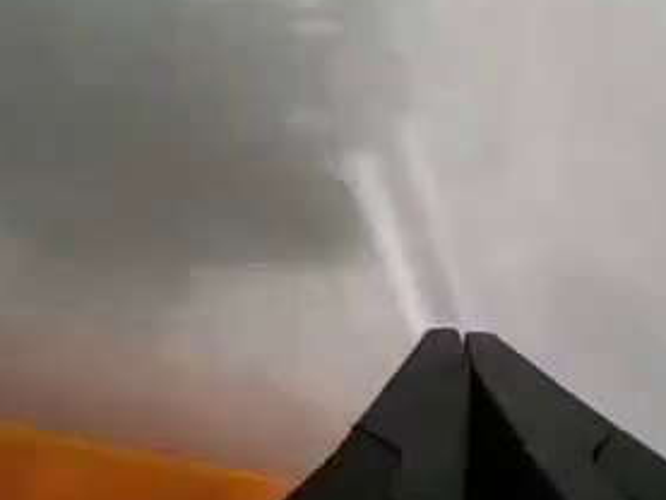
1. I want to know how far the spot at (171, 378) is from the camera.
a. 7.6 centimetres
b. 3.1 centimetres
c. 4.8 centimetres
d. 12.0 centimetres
d. 12.0 centimetres
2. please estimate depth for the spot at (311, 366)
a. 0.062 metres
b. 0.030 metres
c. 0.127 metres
c. 0.127 metres
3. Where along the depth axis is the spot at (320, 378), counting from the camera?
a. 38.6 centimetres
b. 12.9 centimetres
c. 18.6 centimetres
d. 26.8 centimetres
b. 12.9 centimetres
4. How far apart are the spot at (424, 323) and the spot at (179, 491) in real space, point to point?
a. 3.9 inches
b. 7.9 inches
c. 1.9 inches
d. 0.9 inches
c. 1.9 inches
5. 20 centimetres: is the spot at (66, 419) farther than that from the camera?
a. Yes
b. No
b. No
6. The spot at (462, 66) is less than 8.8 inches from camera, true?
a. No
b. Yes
b. Yes
